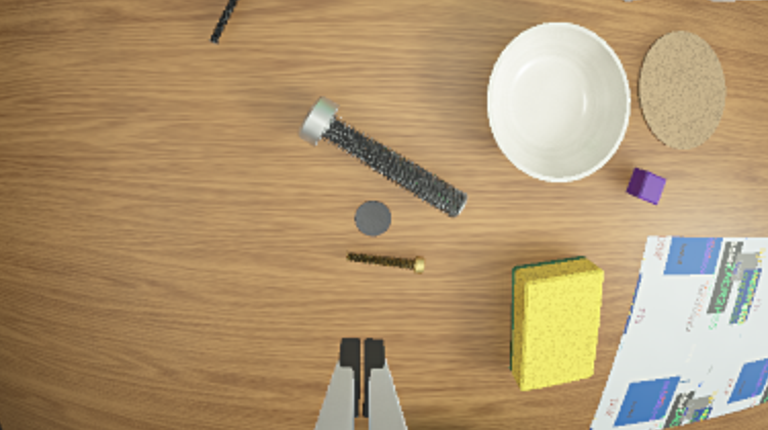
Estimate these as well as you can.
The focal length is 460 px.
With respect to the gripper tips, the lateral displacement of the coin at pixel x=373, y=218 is 0.6 cm right.
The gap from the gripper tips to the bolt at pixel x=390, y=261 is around 17.3 cm.
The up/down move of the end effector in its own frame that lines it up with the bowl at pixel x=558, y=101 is 8.1 cm up.
